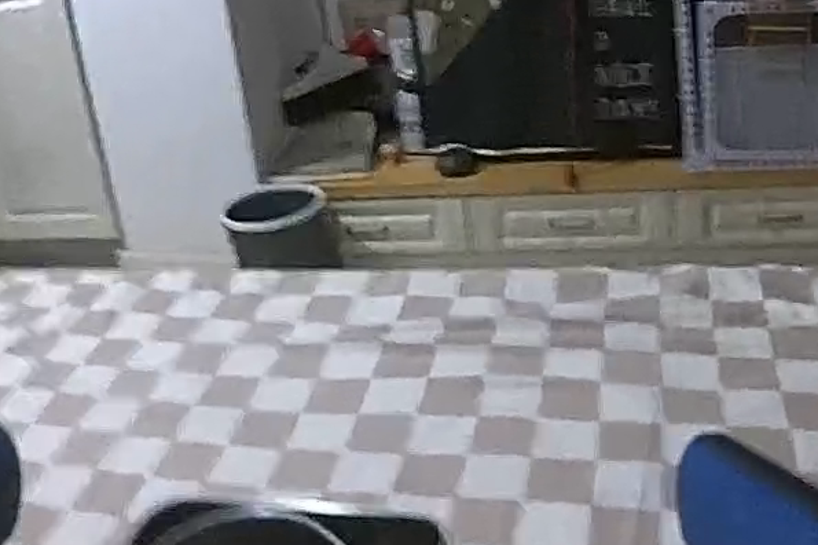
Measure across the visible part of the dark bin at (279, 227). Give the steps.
Actual size ~ 26.4 cm
Edges: (223, 226), (336, 226)
Size in pixels = 336 - 223 = 113 px
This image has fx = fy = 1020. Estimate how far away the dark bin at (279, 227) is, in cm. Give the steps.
Depth = focal length * actual size / size in pixels = 1020 * 26.4 / 113 = 238.3 cm
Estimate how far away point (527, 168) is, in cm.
239.3
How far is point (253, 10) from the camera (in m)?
2.51
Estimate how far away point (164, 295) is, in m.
0.90
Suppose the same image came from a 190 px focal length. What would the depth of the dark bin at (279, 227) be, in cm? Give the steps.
Depth = focal length * actual size / size in pixels = 190 * 26.4 / 113 = 44.4 cm
